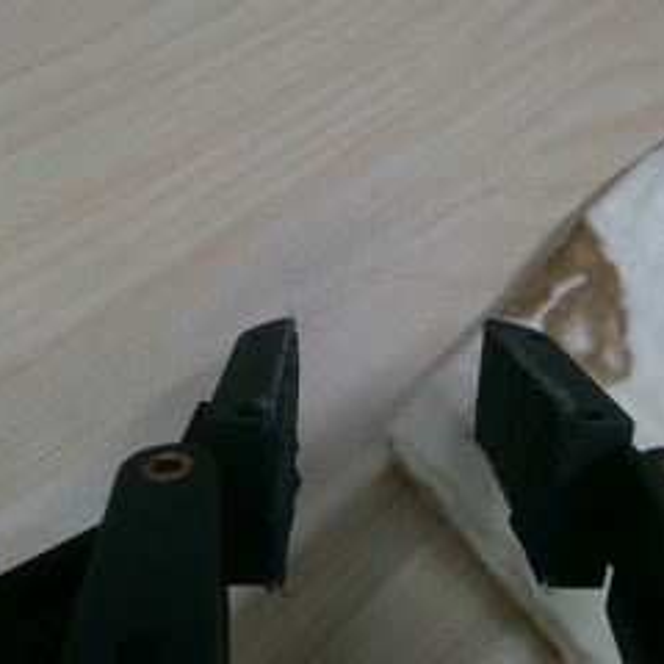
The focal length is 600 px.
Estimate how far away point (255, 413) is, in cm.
7.5
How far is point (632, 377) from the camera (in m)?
0.128
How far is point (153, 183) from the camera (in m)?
0.146
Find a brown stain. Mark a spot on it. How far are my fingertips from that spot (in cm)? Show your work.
Where the fingertips would meet: pixel (389, 372), depth ≈ 11.4 cm
Brown stain: pixel (587, 316), depth ≈ 12.9 cm
Forward = object depth − fingertip depth = 12.9 − 11.4 = 1.5 cm
Right of the fingertips ≈ 4.4 cm
Down from the fingertips ≈ -1.1 cm
Total distance = √(forward² + right² + down²) = √(1.5² + 4.4² + (-1.1)²) = 4.8 cm
